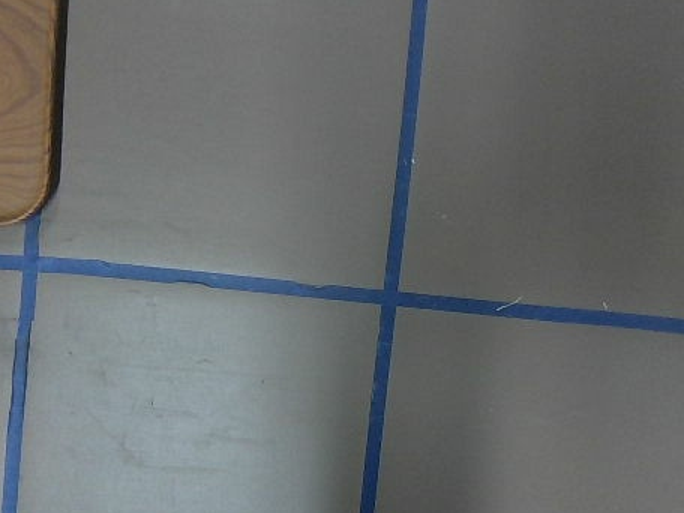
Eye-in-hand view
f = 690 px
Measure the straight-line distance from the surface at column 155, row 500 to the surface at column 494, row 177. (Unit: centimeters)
Roughly 32 cm.
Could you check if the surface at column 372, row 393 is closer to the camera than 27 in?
Yep.
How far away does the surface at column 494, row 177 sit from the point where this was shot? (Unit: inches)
Roughly 19 in.
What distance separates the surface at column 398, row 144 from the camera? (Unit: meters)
Roughly 0.47 m.
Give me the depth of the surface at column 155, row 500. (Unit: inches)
Roughly 18 in.
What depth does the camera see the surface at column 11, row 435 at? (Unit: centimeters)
Roughly 45 cm.
